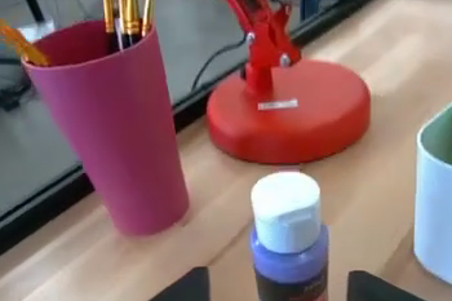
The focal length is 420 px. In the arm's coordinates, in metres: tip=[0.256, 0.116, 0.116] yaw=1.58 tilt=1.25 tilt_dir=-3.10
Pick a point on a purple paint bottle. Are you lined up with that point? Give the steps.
Purple paint bottle: at (291, 280)
Where the gripper would land if lowered straight down: below the picture
Gap right in the picture ≈ 0.006 m
Gap up in the picture ≈ 0.042 m
Picture right, in the arm's axes = (cos(yaw), sin(yaw)) = (cos(1.58), sin(1.58)) = (-0.009, 1.000)
Picture up, in the arm's axes = (-sin(yaw), cos(yaw)) = (-1.000, -0.009)
Move = gap right × picture right + gap up × picture up = 0.006 × (-0.009, 1.000) + 0.042 × (-1.000, -0.009) = (-0.042, 0.006) m
Target = tip + move = (0.256, 0.116) + (-0.042, 0.006) = (0.214, 0.122) m
Distance to move = √((-0.042)² + 0.006²) = 0.042 m
Lined up (within 0.02 m)? 0.042 ≥ 0.02, so no
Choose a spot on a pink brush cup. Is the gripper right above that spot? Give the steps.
Pink brush cup: at (115, 119)
Where the gripper would land if lowered straight down: below the picture
Gap right in the picture ≈ -0.082 m
Gap up in the picture ≈ 0.141 m
Picture right, in the arm's axes = (cos(yaw), sin(yaw)) = (cos(1.58), sin(1.58)) = (-0.009, 1.000)
Picture up, in the arm's axes = (-sin(yaw), cos(yaw)) = (-1.000, -0.009)
Move = gap right × picture right + gap up × picture up = -0.082 × (-0.009, 1.000) + 0.141 × (-1.000, -0.009) = (-0.140, -0.083) m
Target = tip + move = (0.256, 0.116) + (-0.140, -0.083) = (0.116, 0.033) m
Distance to move = √((-0.140)² + (-0.083)²) = 0.163 m
Lined up (within 0.02 m)? 0.163 ≥ 0.02, so no
